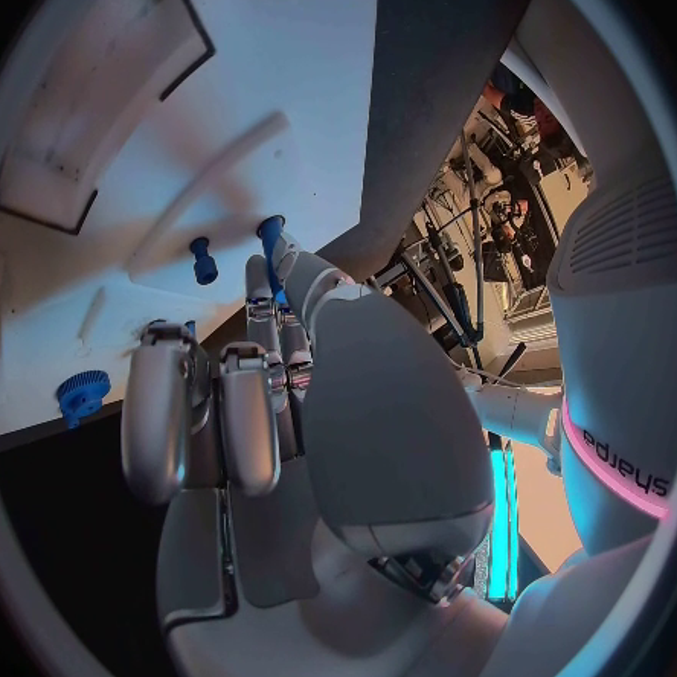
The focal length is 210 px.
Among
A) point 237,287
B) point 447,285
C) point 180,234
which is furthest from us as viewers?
point 447,285

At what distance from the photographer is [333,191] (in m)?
0.15

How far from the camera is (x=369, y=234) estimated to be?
29.7 centimetres

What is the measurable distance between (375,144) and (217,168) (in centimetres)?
11.4

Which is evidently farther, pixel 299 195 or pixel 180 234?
pixel 299 195

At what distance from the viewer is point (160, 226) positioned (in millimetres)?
73

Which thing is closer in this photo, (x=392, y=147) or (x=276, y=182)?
(x=276, y=182)

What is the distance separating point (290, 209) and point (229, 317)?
0.530 ft

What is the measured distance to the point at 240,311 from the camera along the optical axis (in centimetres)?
24.8

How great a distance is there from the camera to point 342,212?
0.19 m

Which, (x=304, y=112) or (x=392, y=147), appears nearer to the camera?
(x=304, y=112)

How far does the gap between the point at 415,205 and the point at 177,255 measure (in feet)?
1.04

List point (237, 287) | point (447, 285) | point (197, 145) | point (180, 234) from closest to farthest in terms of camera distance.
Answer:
point (197, 145), point (180, 234), point (237, 287), point (447, 285)

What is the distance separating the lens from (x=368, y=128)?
109 millimetres

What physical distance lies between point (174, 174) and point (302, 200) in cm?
9.0

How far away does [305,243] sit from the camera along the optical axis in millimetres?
196

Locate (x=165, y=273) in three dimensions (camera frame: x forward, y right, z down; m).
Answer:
(0.098, -0.107, -0.032)

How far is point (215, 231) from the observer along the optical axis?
10.1 centimetres

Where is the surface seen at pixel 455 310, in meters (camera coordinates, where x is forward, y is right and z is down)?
(0.658, 0.412, -0.078)

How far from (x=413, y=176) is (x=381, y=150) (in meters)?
0.09

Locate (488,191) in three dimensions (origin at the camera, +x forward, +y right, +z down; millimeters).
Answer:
(1815, 1790, -1378)

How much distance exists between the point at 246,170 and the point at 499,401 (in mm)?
496

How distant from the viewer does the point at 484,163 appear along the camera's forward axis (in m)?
1.62
